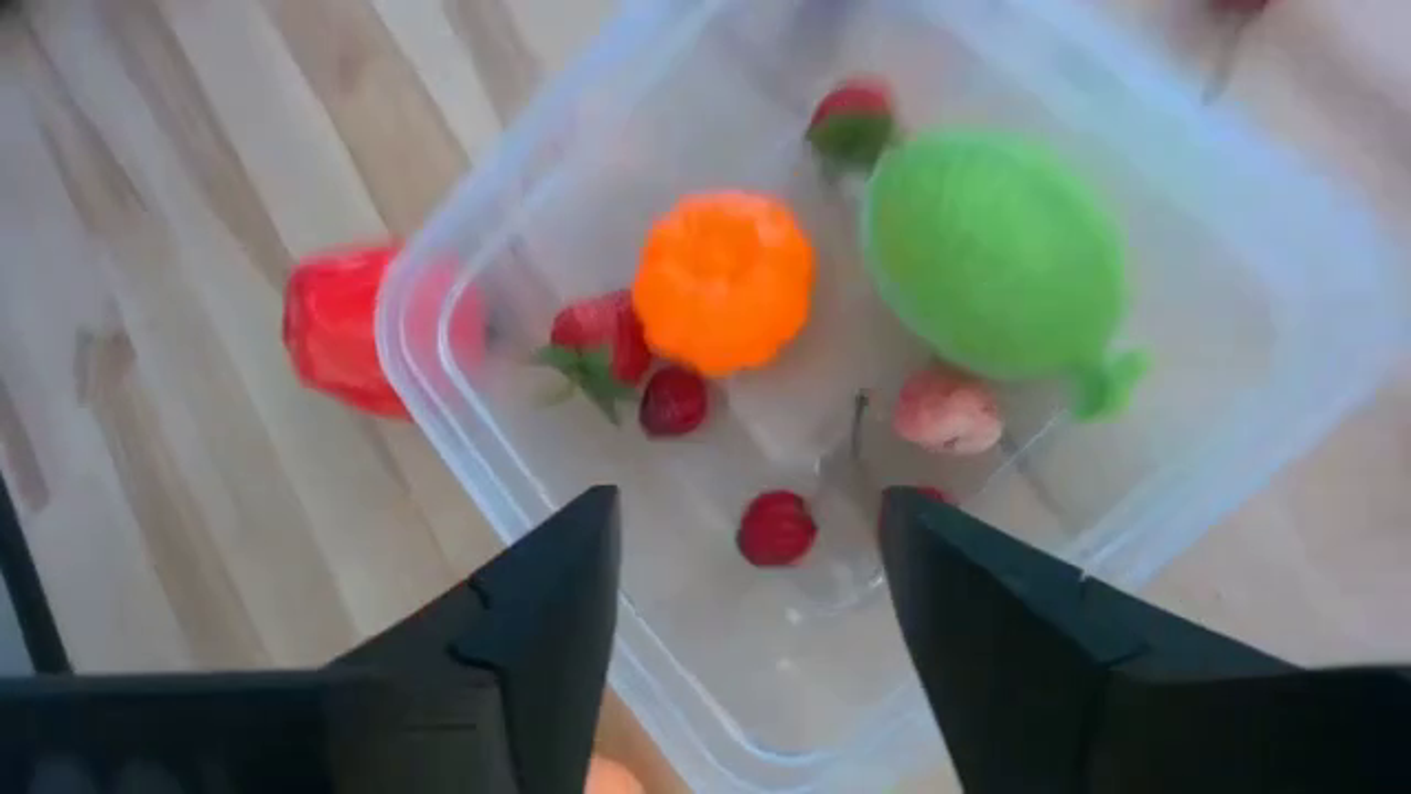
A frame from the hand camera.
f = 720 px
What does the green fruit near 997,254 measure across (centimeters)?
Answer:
6.7 cm
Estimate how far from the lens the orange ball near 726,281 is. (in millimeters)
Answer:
190 mm
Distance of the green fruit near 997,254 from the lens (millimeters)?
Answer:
160 mm
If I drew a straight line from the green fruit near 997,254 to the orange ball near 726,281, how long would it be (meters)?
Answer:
0.067 m
